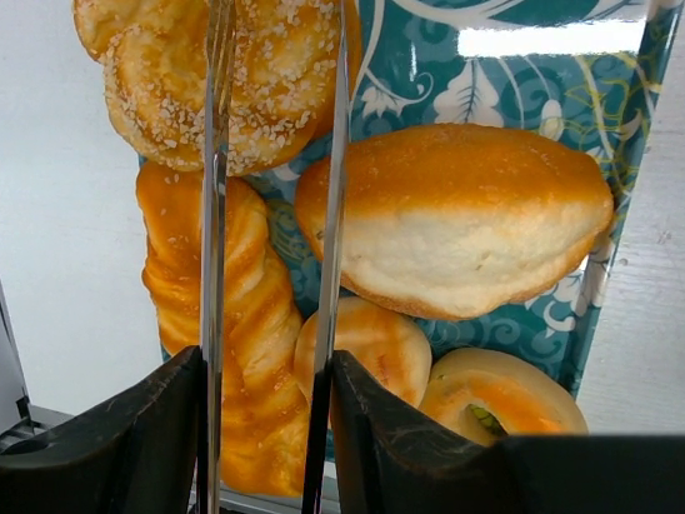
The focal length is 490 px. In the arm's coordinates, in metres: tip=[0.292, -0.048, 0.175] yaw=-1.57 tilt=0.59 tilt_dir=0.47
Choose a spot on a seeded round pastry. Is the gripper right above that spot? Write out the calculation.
Seeded round pastry: pixel (148, 43)
Going straight down, the gripper lands at: (339, 264)
Error right in the image ≈ -0.084 m
Error up in the image ≈ 0.100 m
Image right, in the arm's axes = (cos(yaw), sin(yaw)) = (cos(-1.57), sin(-1.57)) = (0.001, -1.000)
Image up, in the arm's axes = (-sin(yaw), cos(yaw)) = (1.000, 0.001)
Move = error right · image right + error up · image up = -0.084 · (0.001, -1.000) + 0.100 · (1.000, 0.001) = (0.100, 0.084) m
Goal = tip + move = (0.292, -0.048) + (0.100, 0.084) = (0.392, 0.036) m
Distance to move = √(0.100² + 0.084²) = 0.131 m
Lined up (within 0.02 m)? 0.131 ≥ 0.02, so no
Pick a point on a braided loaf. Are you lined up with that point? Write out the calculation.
Braided loaf: pixel (264, 405)
Going straight down, the gripper lands at: (339, 264)
Error right in the image ≈ -0.047 m
Error up in the image ≈ -0.101 m
Image right, in the arm's axes = (cos(yaw), sin(yaw)) = (cos(-1.57), sin(-1.57)) = (0.001, -1.000)
Image up, in the arm's axes = (-sin(yaw), cos(yaw)) = (1.000, 0.001)
Move = error right · image right + error up · image up = -0.047 · (0.001, -1.000) + (-0.101) · (1.000, 0.001) = (-0.101, 0.047) m
Goal = tip + move = (0.292, -0.048) + (-0.101, 0.047) = (0.191, -0.001) m
Distance to move = √((-0.101)² + 0.047²) = 0.111 m
Lined up (within 0.02 m)? 0.111 ≥ 0.02, so no
